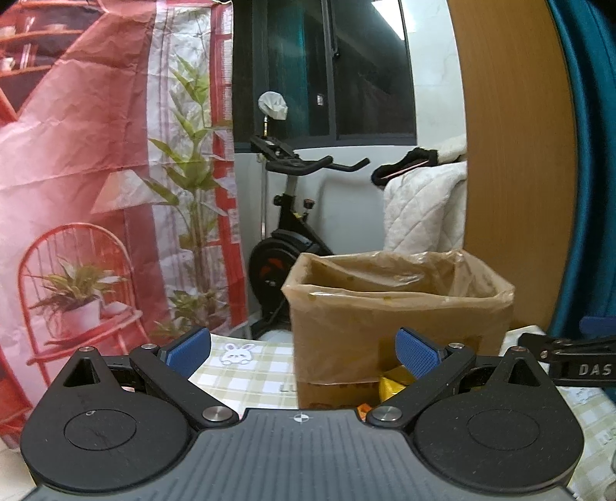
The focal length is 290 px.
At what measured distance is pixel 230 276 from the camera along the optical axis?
3.970 ft

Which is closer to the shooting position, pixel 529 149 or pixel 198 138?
pixel 529 149

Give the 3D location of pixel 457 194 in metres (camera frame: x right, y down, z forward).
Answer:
(0.483, -0.199, 0.785)

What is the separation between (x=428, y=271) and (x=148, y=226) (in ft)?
2.935

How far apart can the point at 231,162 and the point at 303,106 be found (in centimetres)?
98.5

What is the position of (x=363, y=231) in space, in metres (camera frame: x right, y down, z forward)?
(0.335, -0.150, 1.564)

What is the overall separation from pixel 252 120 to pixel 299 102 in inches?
15.00

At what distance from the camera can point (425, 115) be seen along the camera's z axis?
3.810ft

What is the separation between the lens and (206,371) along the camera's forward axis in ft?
1.661

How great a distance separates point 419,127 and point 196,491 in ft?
4.901

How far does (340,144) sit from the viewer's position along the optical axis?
1.686 m

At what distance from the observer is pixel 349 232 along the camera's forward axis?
163.4 centimetres

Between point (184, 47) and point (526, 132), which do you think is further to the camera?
point (184, 47)

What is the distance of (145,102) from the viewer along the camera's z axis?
80.7 centimetres

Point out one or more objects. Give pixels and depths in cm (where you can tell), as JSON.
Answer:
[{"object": "dark window", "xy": [346, 69]}, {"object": "exercise bike", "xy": [287, 231], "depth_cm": 144.4}, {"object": "checked cloth", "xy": [246, 370], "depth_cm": 51.3}, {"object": "red printed backdrop", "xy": [77, 153], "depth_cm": 64.7}, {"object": "white quilt", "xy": [423, 208], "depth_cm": 83.0}]

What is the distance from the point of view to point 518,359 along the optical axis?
0.236 feet

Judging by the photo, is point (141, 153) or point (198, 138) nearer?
point (141, 153)

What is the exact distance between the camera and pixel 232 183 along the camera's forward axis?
3.907ft
